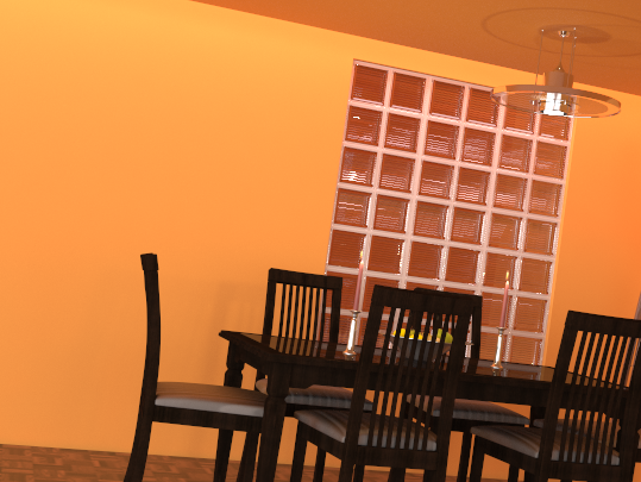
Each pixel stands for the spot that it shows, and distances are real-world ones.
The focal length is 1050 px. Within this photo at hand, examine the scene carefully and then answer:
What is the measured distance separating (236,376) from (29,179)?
124cm

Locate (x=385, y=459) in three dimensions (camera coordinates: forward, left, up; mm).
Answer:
(2789, -174, -580)

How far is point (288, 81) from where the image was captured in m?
4.36

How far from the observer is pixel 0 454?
3.89 metres

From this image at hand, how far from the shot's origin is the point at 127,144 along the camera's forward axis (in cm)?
419

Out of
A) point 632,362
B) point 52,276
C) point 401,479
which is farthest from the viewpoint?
point 632,362

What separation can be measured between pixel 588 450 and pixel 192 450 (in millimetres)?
1846

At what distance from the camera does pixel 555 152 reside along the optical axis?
15.5 feet

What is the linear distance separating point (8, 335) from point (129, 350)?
453mm

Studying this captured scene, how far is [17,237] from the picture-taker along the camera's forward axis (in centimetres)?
407

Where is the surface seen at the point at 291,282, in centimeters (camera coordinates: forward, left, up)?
(387, 10, -15)

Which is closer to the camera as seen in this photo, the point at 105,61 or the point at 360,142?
the point at 105,61

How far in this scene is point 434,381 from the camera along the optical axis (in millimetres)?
2819

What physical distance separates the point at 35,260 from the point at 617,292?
101 inches

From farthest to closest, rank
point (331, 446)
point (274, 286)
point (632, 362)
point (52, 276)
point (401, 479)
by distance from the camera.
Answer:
point (632, 362)
point (52, 276)
point (274, 286)
point (401, 479)
point (331, 446)

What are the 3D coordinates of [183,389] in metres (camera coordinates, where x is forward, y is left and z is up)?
(3.12, 0.40, -0.44)

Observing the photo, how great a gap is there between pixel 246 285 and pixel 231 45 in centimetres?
97

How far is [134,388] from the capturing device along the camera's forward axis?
13.8 ft

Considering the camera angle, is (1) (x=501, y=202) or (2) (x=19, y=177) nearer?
(2) (x=19, y=177)

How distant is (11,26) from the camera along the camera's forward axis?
13.3 ft

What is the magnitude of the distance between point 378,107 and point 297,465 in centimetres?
190

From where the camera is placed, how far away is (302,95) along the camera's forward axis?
438 centimetres

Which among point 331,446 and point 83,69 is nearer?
point 331,446
